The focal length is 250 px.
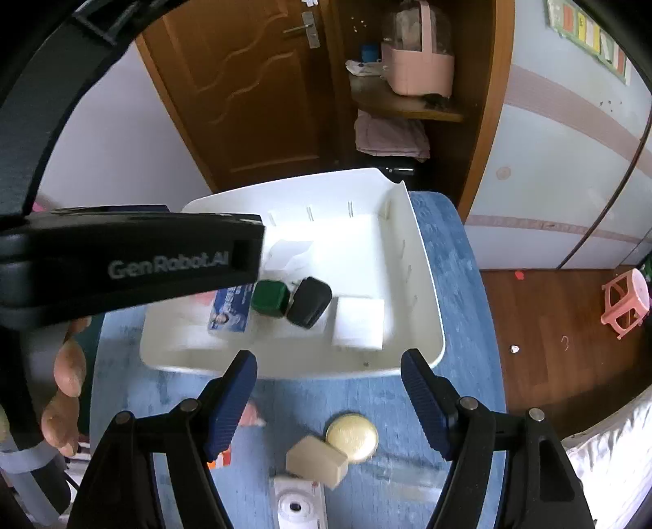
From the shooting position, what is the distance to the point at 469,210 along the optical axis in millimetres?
661

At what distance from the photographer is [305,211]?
13.64 inches

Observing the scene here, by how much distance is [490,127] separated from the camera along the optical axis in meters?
0.40

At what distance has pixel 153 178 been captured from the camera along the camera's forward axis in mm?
869

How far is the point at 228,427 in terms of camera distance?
7.3 centimetres

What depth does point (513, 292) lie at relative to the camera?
928 mm

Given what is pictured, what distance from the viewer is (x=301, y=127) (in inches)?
41.16

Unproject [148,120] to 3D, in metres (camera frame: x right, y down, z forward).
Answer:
(-0.836, -0.768, 0.730)

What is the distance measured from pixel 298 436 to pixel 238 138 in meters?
1.34

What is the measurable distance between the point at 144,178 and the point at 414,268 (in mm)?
1163

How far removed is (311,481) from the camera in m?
0.20

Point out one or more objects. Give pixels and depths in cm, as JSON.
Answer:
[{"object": "beige block", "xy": [317, 462], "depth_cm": 19.7}, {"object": "blue cloth", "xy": [461, 261], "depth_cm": 30.5}, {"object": "round gold tin", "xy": [351, 436], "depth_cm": 21.7}]

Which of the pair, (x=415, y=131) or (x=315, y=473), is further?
(x=415, y=131)

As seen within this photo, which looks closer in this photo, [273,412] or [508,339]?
[273,412]

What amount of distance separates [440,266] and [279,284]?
203mm

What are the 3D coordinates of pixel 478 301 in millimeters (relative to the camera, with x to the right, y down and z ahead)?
(186, 18, 277)

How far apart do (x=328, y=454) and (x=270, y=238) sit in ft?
0.97

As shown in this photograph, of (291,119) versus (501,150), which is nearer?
(501,150)
